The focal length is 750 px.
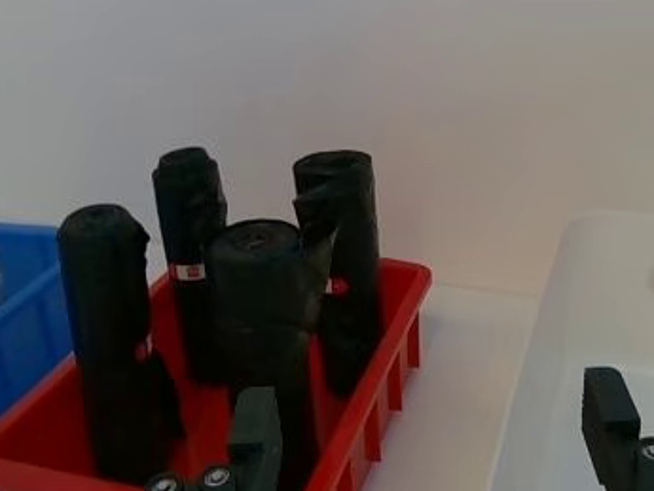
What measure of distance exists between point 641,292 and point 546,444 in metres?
0.122

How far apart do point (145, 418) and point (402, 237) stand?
27.2 centimetres

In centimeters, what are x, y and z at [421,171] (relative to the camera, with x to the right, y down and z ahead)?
(7.6, -5.9, 59.0)

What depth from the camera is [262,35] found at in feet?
1.928

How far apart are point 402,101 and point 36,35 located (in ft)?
1.099

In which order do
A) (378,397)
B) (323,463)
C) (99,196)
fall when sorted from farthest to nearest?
1. (99,196)
2. (378,397)
3. (323,463)

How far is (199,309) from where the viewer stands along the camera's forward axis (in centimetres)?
50.4

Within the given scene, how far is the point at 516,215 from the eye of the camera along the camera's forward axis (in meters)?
0.577

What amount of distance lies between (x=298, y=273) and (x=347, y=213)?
9.0 centimetres

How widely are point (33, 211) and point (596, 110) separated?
546mm

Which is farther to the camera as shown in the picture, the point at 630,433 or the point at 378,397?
the point at 378,397

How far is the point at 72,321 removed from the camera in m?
0.402

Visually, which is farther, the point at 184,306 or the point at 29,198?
the point at 29,198

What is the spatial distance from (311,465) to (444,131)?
0.894 ft

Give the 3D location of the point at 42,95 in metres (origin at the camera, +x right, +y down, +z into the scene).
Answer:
(-0.256, -0.137, 0.697)

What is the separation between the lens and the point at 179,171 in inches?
18.21

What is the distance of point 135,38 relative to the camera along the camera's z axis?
0.634 m

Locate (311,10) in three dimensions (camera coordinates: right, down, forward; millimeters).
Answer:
(-12, -180, 563)

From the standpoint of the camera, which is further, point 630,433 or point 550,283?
point 550,283

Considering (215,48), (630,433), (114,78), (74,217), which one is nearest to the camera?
(630,433)

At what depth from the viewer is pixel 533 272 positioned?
0.595m

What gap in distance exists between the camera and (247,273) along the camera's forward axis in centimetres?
35.1

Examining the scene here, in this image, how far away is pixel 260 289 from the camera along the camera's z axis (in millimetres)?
354
